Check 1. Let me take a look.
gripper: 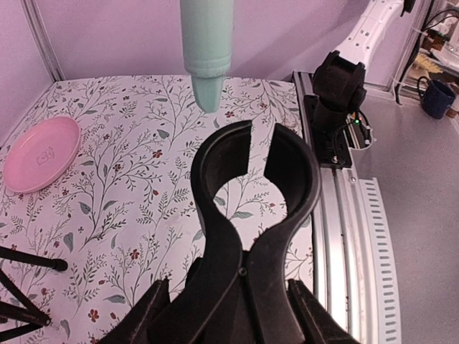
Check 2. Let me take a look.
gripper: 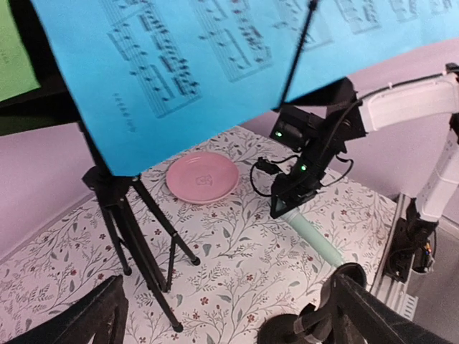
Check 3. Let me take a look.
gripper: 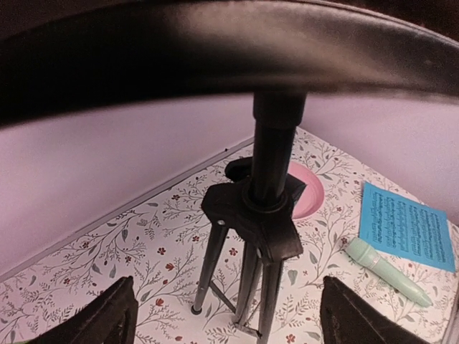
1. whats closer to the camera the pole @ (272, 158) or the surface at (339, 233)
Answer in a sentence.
Between the surface at (339, 233) and the pole @ (272, 158), the nearer to the camera turns out to be the pole @ (272, 158).
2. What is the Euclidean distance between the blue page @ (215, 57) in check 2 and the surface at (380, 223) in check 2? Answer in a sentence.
The distance of the blue page @ (215, 57) in check 2 from the surface at (380, 223) in check 2 is about 649 mm.
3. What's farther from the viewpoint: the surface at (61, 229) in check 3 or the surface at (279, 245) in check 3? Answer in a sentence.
When the surface at (61, 229) in check 3 and the surface at (279, 245) in check 3 are compared by camera distance, the farther is the surface at (61, 229) in check 3.
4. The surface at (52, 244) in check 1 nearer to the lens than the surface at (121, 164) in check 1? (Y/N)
Y
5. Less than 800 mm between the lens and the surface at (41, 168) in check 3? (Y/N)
Y
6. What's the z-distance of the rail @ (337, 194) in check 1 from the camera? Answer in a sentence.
Looking through the camera, the rail @ (337, 194) in check 1 is about 367 mm away.
